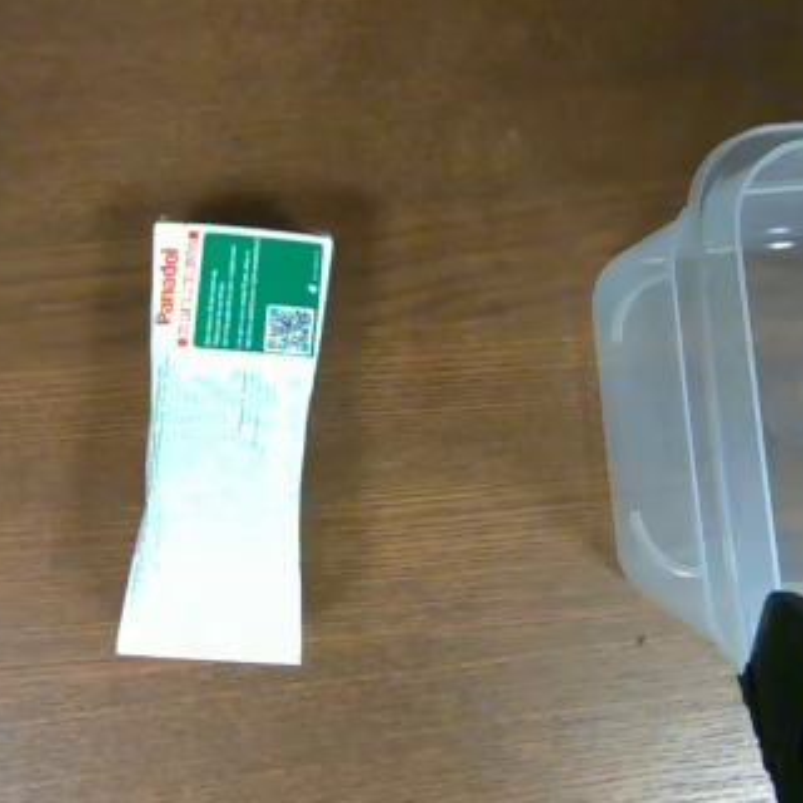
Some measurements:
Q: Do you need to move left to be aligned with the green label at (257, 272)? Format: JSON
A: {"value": true}
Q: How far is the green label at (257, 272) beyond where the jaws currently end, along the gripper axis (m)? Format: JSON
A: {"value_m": 0.147}
